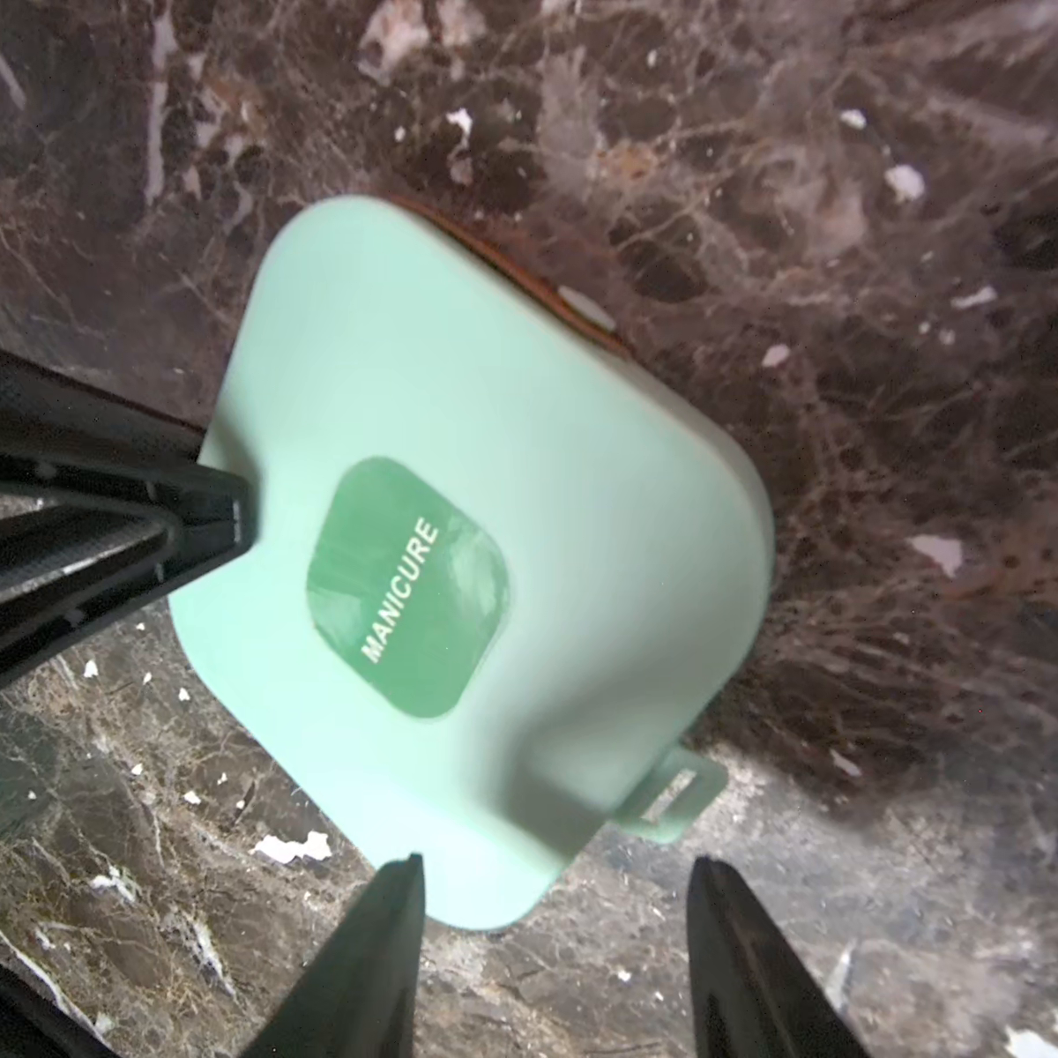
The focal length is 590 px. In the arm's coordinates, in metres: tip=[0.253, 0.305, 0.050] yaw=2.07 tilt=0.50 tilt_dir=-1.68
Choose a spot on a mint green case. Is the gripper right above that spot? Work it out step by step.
Mint green case: pixel (475, 629)
Where the gripper would land: (579, 843)
Gap right in the image ≈ -0.020 m
Gap up in the image ≈ 0.034 m
Image right, in the arm's axes = (cos(yaw), sin(yaw)) = (cos(2.07), sin(2.07)) = (-0.479, 0.878)
Image up, in the arm's axes = (-sin(yaw), cos(yaw)) = (-0.878, -0.479)
Move = gap right · image right + gap up · image up = -0.020 · (-0.479, 0.878) + 0.034 · (-0.878, -0.479) = (-0.020, -0.034) m
Goal = tip + move = (0.253, 0.305) + (-0.020, -0.034) = (0.233, 0.271) m
Distance to move = √((-0.020)² + (-0.034)²) = 0.039 m
Lined up (within 0.02 m)? 0.039 ≥ 0.02, so no
